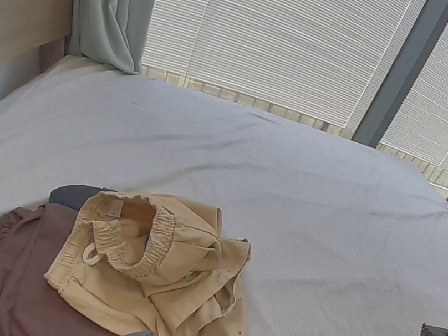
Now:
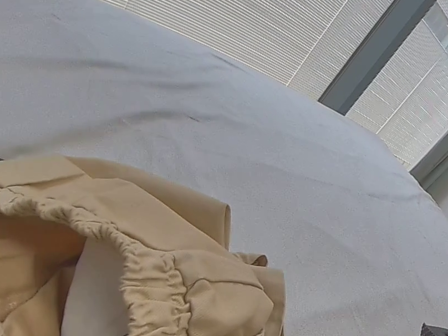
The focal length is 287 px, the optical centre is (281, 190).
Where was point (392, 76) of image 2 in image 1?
[416, 106]
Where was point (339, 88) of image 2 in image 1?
[368, 124]
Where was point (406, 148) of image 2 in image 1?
[446, 170]
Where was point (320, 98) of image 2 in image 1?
[354, 134]
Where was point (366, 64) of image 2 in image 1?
[388, 99]
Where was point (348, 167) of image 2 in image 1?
[357, 192]
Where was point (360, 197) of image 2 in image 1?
[361, 214]
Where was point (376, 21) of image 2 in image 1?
[393, 60]
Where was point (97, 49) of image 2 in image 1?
[164, 125]
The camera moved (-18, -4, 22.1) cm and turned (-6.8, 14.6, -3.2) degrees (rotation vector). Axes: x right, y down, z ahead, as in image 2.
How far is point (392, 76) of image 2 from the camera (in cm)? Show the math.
Same point in image 1: (416, 106)
Lens distortion: too large to triangulate
Estimated depth ~ 144.2 cm
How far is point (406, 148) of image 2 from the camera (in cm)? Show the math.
Same point in image 1: (446, 170)
Lens distortion: too large to triangulate
Estimated depth ~ 190.9 cm
